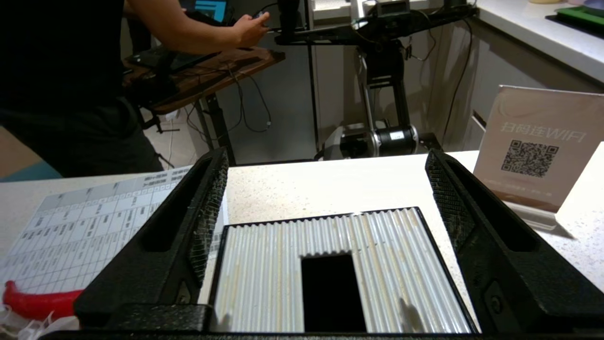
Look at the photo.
By my estimate, the surface at <504, 34> is 1.07 m from the camera.
By my estimate, the surface at <221, 135> is 1.33 m from the camera.
By my estimate, the surface at <206, 106> is 1.23 m from the camera.
By my estimate, the surface at <398, 167> is 0.47 m from the camera.
By my estimate, the surface at <473, 109> is 1.33 m from the camera.
By my estimate, the surface at <332, 119> is 1.80 m from the camera.
Seen from the camera, the surface at <129, 66> lies at a depth of 1.02 m.
A string stretched from the surface at <129, 66> to the surface at <332, 119> would measure 1.08 m.
